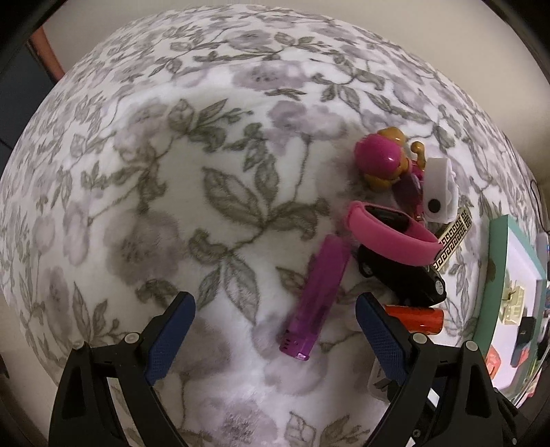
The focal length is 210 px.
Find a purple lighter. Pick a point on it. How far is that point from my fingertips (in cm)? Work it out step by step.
Where the fingertips would meet: at (273, 291), depth ≈ 13.1 cm
Purple lighter: at (318, 296), depth ≈ 12.2 cm
Forward = object depth - fingertip depth = 12.2 - 13.1 = -0.9 cm
Right of the fingertips ≈ 2.7 cm
Down from the fingertips ≈ 0.1 cm
Straight-line distance = √(forward² + right² + down²) = √((-0.9)² + 2.7² + 0.1²) = 2.8 cm
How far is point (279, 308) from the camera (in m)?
0.127
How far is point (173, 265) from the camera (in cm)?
12.8
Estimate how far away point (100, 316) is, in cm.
11.5
